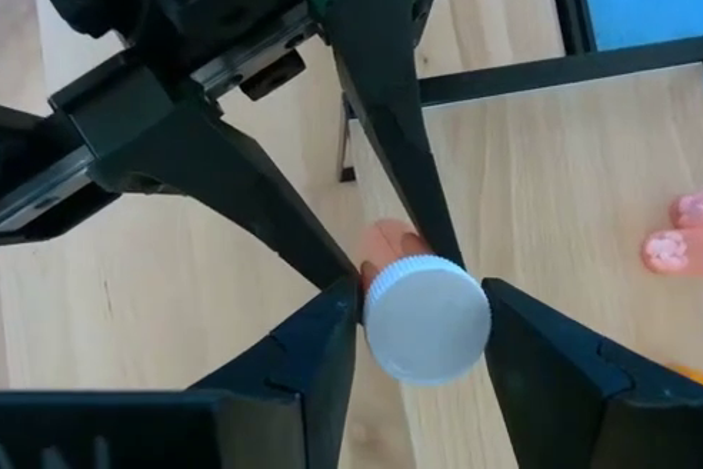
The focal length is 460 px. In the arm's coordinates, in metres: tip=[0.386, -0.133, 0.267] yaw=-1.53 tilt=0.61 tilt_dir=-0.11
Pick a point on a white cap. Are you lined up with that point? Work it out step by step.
White cap: at (429, 318)
Going straight down, the gripper lands at: (417, 296)
Error right in the picture ≈ 0.000 m
Error up in the picture ≈ -0.006 m
Picture right, in the arm's axes = (cos(yaw), sin(yaw)) = (cos(-1.53), sin(-1.53)) = (0.041, -0.999)
Picture up, in the arm's axes = (-sin(yaw), cos(yaw)) = (0.999, 0.041)
Move = error right × picture right + error up × picture up = 0.000 × (0.041, -0.999) + (-0.006) × (0.999, 0.041) = (-0.006, 0.000) m
Target = tip + move = (0.386, -0.133) + (-0.006, 0.000) = (0.380, -0.133) m
Distance to move = √((-0.006)² + 0.000²) = 0.006 m
Lined up (within 0.02 m)? 0.006 < 0.02, so yes
